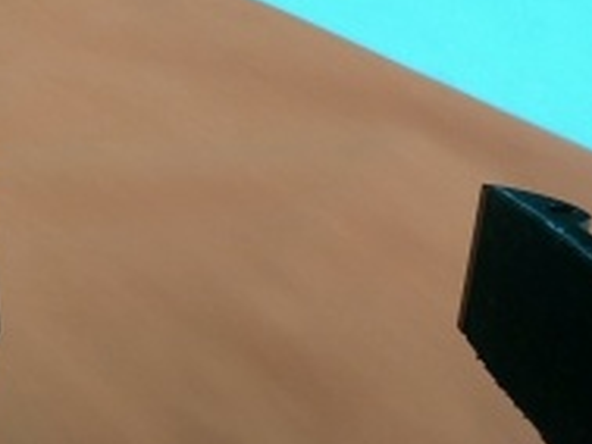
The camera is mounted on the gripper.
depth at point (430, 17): 25.4 centimeters
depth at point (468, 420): 16.3 centimeters
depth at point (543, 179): 20.5 centimeters
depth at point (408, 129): 21.5 centimeters
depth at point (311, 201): 19.7 centimeters
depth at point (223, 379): 16.3 centimeters
